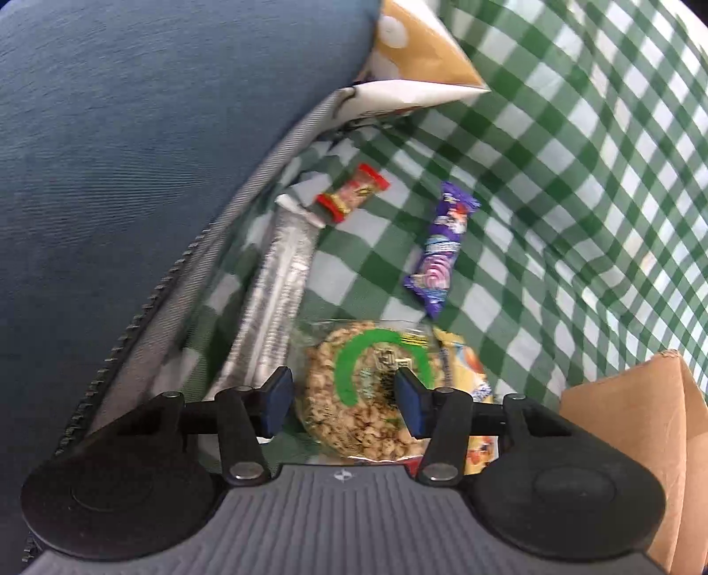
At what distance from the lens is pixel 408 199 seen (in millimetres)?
283

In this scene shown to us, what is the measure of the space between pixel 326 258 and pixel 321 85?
11.6 cm

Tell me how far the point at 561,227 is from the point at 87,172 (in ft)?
1.409

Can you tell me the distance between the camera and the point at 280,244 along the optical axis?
0.680ft

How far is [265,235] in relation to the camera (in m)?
0.209

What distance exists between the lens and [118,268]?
0.092 m

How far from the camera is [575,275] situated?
0.364 meters

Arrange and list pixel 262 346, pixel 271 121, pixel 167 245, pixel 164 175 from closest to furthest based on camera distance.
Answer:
pixel 164 175, pixel 167 245, pixel 271 121, pixel 262 346

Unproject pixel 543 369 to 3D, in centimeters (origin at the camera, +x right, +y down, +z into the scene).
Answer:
(18.6, 6.9, 26.3)

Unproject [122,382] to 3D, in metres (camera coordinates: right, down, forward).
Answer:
(-0.102, 0.040, 0.122)

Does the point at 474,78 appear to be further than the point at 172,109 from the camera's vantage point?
Yes

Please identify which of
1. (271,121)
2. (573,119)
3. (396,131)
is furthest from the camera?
(396,131)

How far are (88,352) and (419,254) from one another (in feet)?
0.760

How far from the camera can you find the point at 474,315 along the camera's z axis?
0.829 feet

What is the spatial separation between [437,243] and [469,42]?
212 millimetres

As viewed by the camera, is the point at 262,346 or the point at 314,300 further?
the point at 314,300

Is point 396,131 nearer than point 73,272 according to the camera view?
No

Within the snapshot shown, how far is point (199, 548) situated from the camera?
38mm

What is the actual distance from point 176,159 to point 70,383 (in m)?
0.089

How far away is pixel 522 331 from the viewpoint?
0.268 metres

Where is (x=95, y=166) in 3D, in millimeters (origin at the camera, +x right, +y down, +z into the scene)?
(-67, -34, 64)

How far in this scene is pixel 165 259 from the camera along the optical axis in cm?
13.0

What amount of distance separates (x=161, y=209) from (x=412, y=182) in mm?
247
